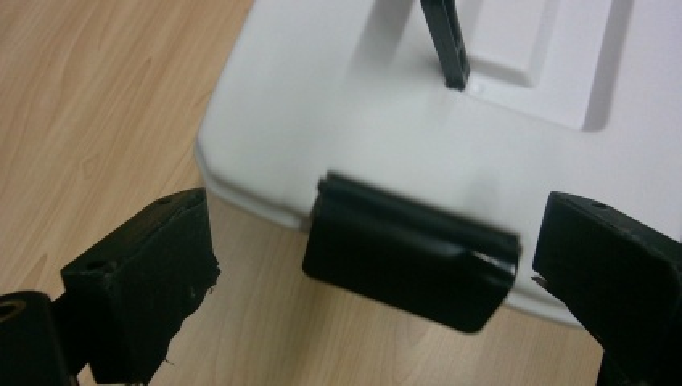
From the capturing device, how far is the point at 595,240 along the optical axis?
7.4 centimetres

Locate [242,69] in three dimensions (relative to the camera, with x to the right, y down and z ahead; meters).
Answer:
(-0.038, -0.047, 0.133)

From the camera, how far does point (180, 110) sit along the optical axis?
0.290 meters

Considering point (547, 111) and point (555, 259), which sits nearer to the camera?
point (555, 259)

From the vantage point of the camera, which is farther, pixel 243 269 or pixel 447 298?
pixel 243 269

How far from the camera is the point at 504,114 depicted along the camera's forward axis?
0.128 metres

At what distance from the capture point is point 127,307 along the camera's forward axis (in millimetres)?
62

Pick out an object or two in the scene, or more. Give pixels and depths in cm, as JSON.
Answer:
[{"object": "white lid", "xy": [386, 121], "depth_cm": 12.7}]

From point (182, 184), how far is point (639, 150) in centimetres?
27.8

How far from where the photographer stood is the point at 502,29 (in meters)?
0.135

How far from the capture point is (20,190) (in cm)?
28.0

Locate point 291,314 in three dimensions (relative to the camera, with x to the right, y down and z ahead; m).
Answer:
(-0.036, 0.087, 0.252)

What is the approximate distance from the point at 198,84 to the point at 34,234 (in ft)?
0.573

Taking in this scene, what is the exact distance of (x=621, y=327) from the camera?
68 mm

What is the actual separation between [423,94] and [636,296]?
0.293ft

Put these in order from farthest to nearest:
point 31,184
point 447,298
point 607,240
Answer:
point 31,184 → point 447,298 → point 607,240

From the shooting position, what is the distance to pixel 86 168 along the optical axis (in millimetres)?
282

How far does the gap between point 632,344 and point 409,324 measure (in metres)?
0.192
